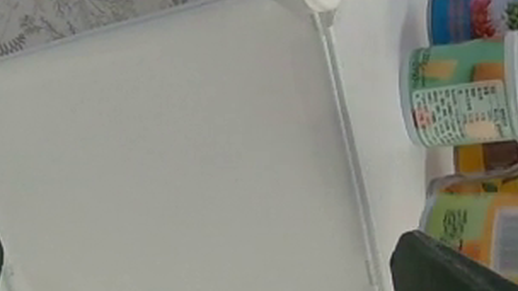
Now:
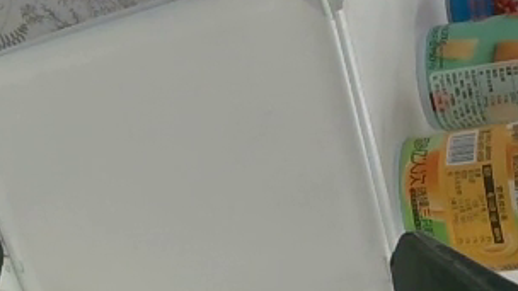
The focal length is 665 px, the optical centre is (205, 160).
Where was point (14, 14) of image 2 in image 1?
[13, 24]
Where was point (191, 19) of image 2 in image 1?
[190, 31]
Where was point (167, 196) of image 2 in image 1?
[160, 200]
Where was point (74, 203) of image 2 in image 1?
[67, 206]
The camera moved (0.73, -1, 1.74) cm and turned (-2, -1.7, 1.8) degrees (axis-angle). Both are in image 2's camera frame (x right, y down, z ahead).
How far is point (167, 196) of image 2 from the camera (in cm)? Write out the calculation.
Match in image 1: (160, 200)
Lens distortion: small
Corrected for the turn = (160, 200) rotated by (2, 1.7, -1.8) degrees = (181, 178)
Shift in y = 178 - 196 = -18 px
Pixels from centre = 178 - 160 = 18 px
Depth = (focal length · move down - pixels from centre · move ahead) / shift = (665 · (-1) - 18 · 1.74) / (-18) = (-665 - 31.32) / (-18) = -696.32 / (-18) = 38.7 cm
